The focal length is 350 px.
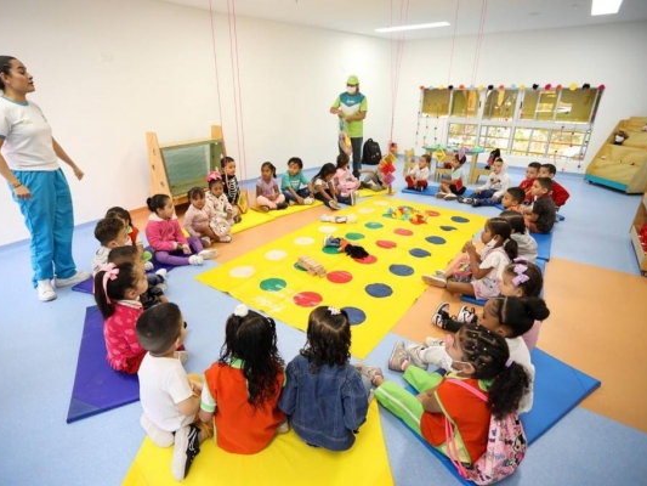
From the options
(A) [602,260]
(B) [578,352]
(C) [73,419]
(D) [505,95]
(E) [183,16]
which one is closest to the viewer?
(C) [73,419]

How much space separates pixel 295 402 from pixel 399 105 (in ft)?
27.0

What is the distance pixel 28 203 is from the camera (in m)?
2.39

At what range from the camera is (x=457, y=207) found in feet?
16.2

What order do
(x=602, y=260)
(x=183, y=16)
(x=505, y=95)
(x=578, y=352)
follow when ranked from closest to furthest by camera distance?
(x=578, y=352) < (x=602, y=260) < (x=183, y=16) < (x=505, y=95)

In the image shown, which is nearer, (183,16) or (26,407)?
(26,407)

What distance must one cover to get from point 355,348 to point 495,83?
7079 millimetres

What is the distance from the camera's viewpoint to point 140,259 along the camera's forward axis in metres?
1.85

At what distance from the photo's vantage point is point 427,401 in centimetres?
154

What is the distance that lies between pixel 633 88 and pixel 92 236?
8.37 m

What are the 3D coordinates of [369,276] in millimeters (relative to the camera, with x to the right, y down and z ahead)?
(380, 278, 2944)

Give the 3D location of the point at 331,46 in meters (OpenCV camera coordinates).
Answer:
(0.15, -3.66, 6.57)

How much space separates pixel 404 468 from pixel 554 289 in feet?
7.02

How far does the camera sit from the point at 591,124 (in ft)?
21.5

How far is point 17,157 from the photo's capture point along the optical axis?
2.31 metres

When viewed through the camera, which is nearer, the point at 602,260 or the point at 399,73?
the point at 602,260

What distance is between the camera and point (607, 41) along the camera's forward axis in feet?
19.9

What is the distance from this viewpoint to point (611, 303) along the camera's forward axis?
107 inches

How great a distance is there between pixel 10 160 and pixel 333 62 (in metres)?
5.74

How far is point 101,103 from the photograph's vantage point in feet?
12.5

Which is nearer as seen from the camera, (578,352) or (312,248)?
(578,352)

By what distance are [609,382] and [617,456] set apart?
0.51m

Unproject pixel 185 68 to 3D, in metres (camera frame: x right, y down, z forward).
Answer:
(-1.83, -2.29, 4.55)
